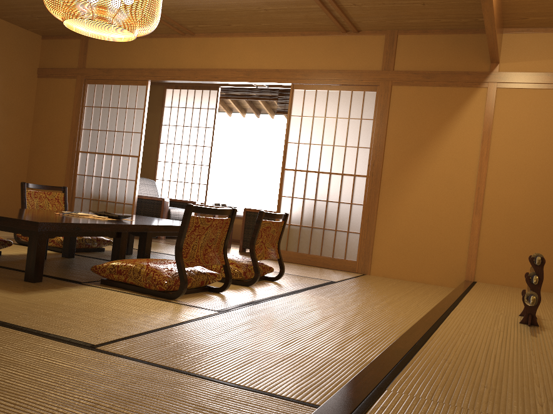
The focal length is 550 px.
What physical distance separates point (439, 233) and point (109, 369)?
413 centimetres

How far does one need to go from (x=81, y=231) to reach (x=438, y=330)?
7.28 ft

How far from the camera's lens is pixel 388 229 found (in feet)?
18.2

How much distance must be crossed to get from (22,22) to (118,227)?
4.69 meters

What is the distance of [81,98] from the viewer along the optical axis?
7218 millimetres

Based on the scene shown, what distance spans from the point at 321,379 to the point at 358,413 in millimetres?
571

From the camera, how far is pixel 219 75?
21.0 feet

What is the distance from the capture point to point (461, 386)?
172 centimetres

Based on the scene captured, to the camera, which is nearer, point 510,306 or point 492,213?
point 510,306

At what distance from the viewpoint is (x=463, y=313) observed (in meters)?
3.19

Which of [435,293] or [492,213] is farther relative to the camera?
[492,213]

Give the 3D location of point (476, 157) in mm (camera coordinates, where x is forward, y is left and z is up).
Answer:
(5236, -1909, 477)

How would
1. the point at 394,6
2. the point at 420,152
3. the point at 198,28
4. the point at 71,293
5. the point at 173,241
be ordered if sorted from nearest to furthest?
the point at 71,293, the point at 394,6, the point at 420,152, the point at 198,28, the point at 173,241

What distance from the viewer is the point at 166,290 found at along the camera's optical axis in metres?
3.13

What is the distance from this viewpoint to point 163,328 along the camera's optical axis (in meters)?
2.44

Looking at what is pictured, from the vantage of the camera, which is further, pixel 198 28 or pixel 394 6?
pixel 198 28

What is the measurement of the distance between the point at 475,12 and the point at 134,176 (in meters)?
7.04

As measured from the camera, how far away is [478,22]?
512cm

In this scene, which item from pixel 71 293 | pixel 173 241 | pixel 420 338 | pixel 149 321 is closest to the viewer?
pixel 420 338

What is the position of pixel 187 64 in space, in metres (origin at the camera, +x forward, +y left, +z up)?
(6.60, 1.05, 1.68)

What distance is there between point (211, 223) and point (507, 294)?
2.58m

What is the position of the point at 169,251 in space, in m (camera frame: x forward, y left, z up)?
(5.75, 1.10, -0.46)

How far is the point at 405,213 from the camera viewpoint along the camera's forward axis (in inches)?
216
